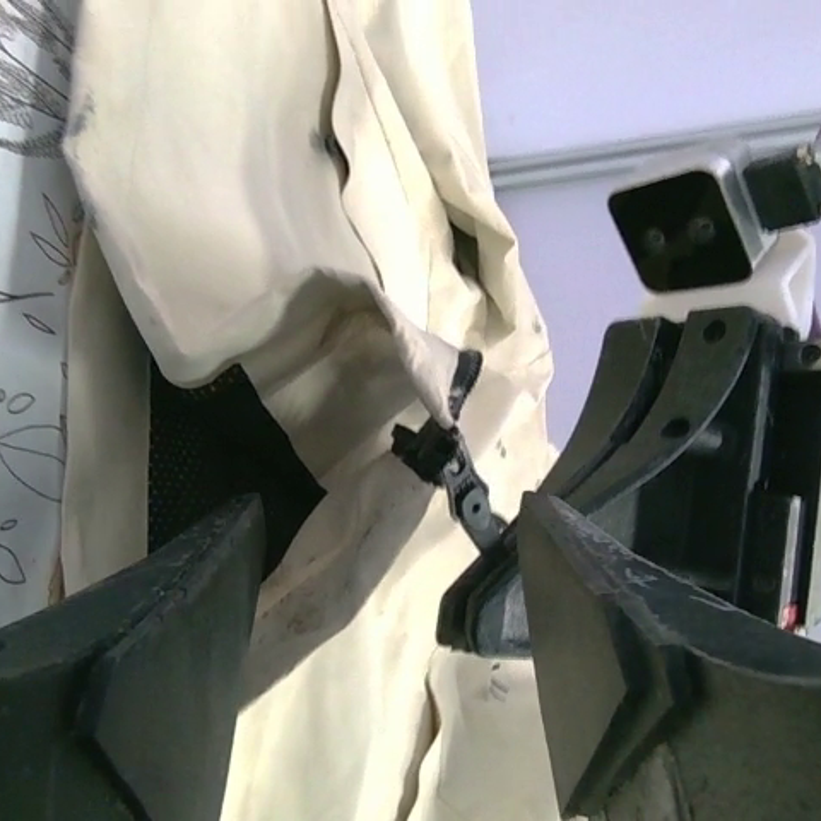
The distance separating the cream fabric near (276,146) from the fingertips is 0.15 metres.
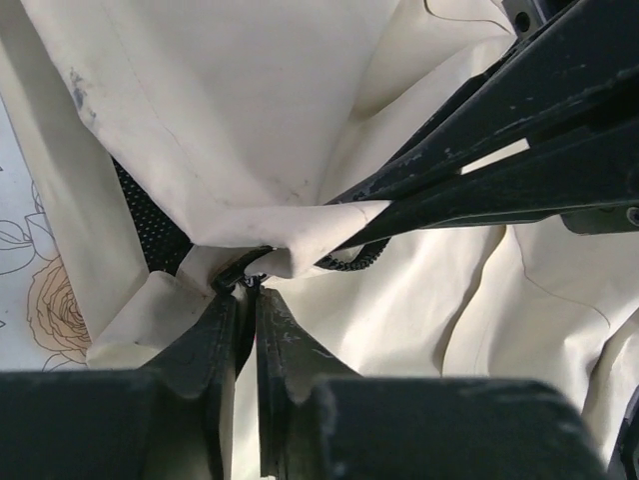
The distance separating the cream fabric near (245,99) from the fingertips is 0.08 metres.
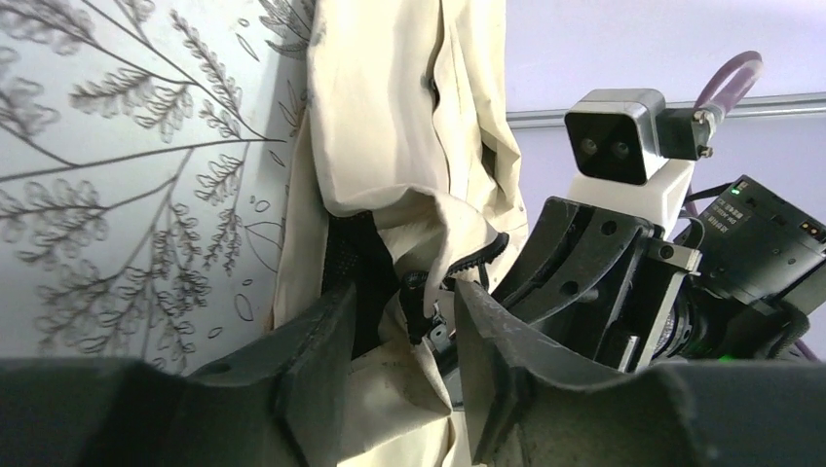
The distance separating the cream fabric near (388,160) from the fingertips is 0.07 metres.
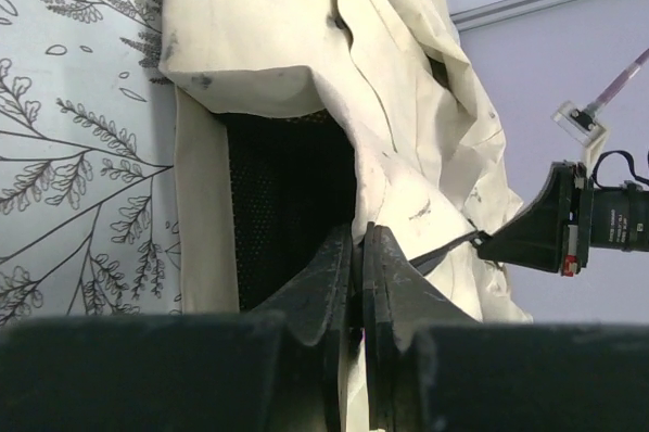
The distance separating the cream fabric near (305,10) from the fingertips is 0.15 metres.
